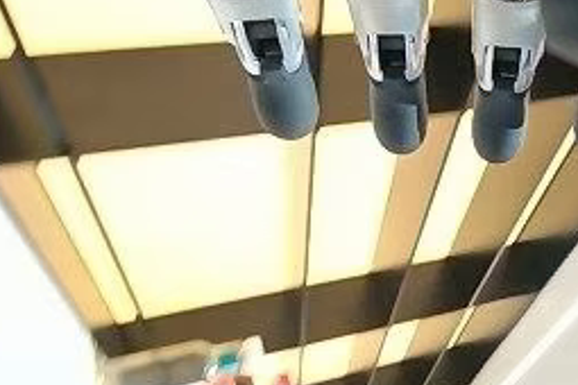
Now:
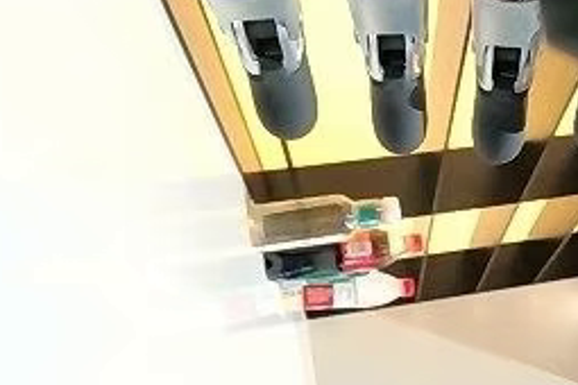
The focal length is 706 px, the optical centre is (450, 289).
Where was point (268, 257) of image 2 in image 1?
out of view
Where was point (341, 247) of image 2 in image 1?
out of view
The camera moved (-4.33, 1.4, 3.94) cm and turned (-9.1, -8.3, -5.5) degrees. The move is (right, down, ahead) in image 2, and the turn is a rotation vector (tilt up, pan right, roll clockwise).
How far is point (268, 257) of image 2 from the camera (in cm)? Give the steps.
In image 1: out of view, so can't triangulate
Depth ≈ 94.6 cm
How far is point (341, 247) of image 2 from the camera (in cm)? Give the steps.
In image 1: out of view, so can't triangulate
Depth ≈ 97.7 cm
